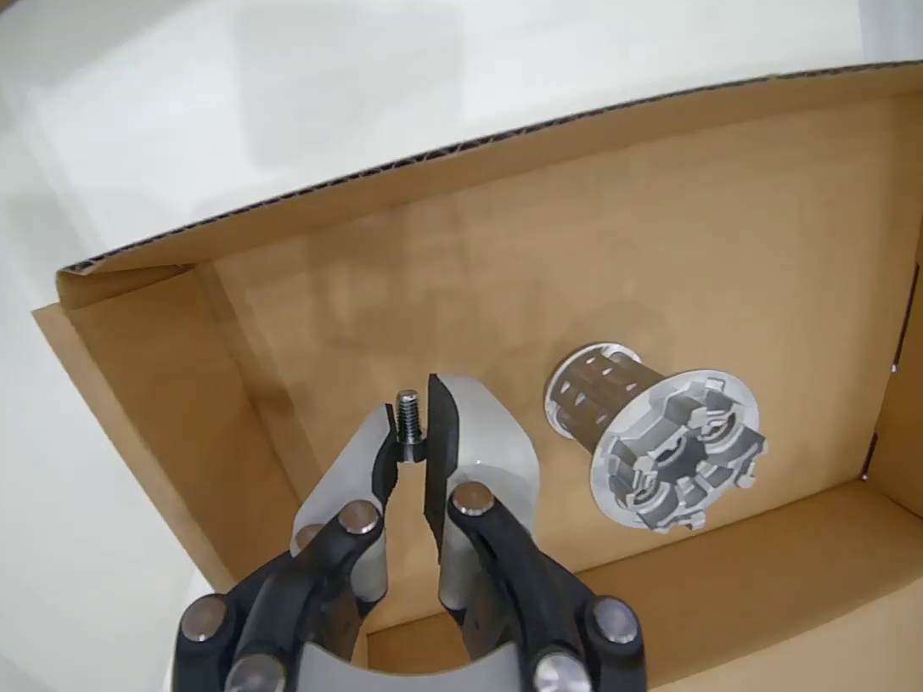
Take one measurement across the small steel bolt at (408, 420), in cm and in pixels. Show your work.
True span ≈ 2.2 cm
Endpoints: (406, 389), (413, 463)
Apparent span = sqrt((413 - 406)^2 + (463 - 389)^2) = 74 px
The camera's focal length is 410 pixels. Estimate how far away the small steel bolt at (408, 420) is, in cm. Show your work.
Distance = focal length * true span / apparent span = 410 * 2.2 / 74 = 12.2 cm
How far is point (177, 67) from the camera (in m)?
0.122
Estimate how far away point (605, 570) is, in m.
0.227
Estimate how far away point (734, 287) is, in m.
0.170
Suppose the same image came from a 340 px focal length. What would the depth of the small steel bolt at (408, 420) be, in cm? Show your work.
Distance = focal length * true span / apparent span = 340 * 2.2 / 74 = 10.1 cm
